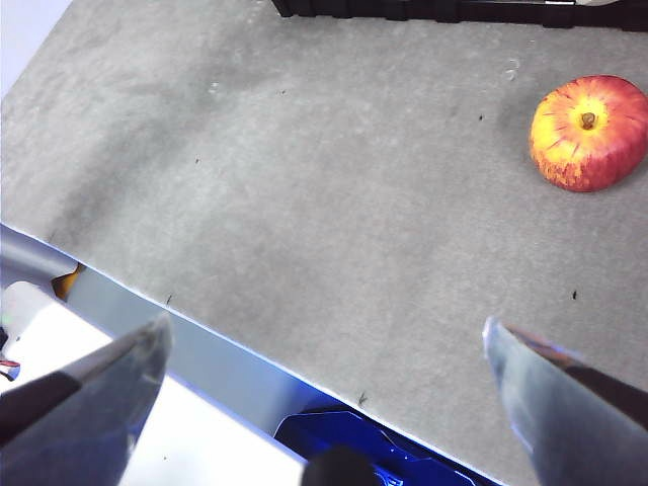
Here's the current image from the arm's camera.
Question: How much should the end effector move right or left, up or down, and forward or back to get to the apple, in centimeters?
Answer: Looks like 15.8 cm to the right, 3.0 cm up and 16.9 cm forward.

